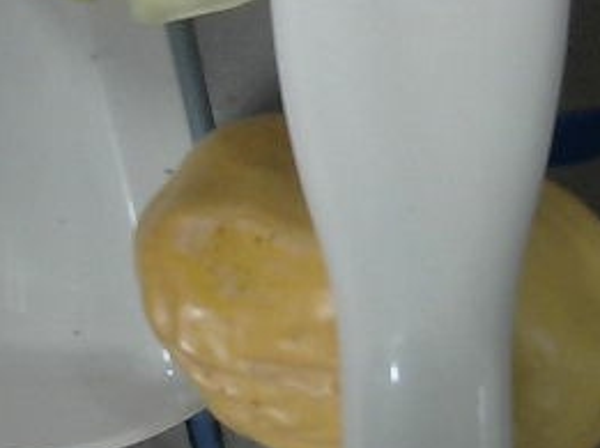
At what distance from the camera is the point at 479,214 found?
0.14m

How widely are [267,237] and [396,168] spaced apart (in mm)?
36

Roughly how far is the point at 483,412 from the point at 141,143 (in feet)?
0.38

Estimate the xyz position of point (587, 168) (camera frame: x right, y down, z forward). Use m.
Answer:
(0.054, -0.010, 0.198)

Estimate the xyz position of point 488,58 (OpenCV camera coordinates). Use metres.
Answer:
(0.023, -0.020, 0.133)

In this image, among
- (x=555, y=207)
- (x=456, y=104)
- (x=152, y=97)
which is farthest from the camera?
(x=152, y=97)

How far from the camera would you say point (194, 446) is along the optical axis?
24.6 centimetres

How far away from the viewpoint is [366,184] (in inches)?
5.37

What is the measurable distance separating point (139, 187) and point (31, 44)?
1.45 inches

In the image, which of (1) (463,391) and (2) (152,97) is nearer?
(1) (463,391)

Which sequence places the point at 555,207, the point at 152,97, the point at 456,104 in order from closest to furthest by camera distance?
the point at 456,104, the point at 555,207, the point at 152,97

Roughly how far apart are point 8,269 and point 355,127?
0.445 ft

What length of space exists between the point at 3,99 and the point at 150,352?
6.3 centimetres

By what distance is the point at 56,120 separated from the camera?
233mm

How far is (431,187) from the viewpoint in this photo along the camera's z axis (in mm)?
134

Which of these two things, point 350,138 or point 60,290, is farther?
point 60,290

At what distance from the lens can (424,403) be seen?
13.5 centimetres

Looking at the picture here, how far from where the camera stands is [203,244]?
0.560ft

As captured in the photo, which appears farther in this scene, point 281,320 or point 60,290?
point 60,290

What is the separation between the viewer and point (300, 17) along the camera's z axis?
0.458 ft

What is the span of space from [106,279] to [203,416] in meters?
0.04

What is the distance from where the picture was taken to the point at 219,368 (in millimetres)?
173

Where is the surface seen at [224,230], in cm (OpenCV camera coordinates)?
(-1.2, 0.1, 16.9)
